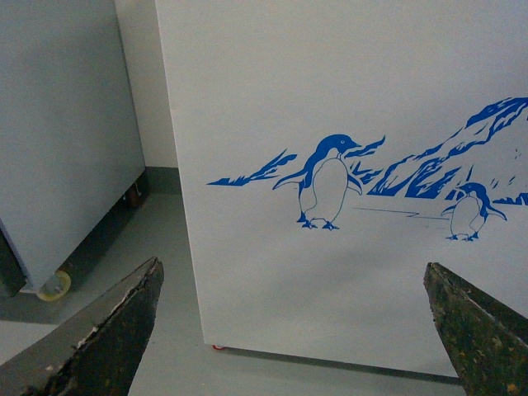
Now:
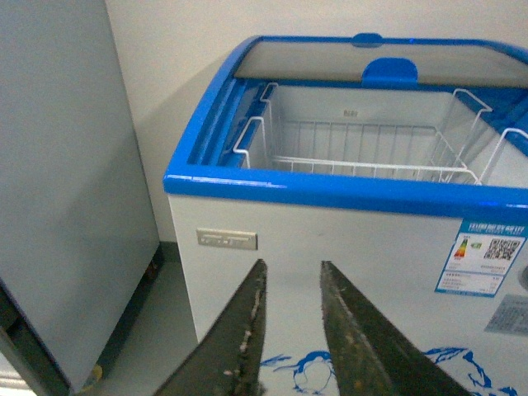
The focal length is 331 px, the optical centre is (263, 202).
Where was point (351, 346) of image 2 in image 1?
on the gripper
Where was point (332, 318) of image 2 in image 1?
on the gripper
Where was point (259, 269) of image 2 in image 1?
on the gripper
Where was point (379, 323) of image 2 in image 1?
on the gripper
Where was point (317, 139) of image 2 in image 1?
hidden
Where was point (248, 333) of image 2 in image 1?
on the gripper
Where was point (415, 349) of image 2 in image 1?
on the gripper
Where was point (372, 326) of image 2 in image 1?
on the gripper
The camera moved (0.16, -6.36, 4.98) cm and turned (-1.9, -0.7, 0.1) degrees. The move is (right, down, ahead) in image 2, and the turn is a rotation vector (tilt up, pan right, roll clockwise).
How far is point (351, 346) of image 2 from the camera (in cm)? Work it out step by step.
Same point in image 1: it moves with the camera, so can't triangulate
Depth by eye ≈ 7.3 cm
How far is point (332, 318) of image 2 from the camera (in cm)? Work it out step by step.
Same point in image 1: it moves with the camera, so can't triangulate
Depth by eye ≈ 8.5 cm
